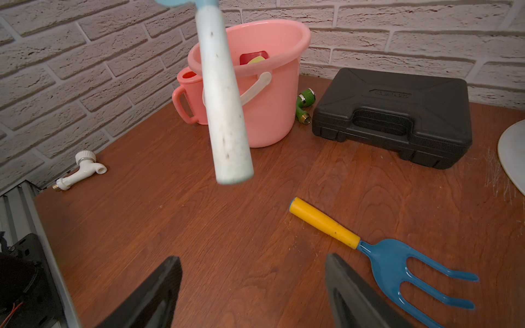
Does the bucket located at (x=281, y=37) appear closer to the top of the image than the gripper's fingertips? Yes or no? yes
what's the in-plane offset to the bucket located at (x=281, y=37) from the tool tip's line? right by 5.0 centimetres, up by 13.3 centimetres
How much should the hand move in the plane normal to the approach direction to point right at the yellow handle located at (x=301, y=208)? right by 7.0 centimetres, down by 10.0 centimetres
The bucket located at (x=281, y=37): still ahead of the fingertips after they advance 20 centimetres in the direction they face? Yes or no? yes
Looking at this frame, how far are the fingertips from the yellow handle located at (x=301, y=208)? 20.3 centimetres
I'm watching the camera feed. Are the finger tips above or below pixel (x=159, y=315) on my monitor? above
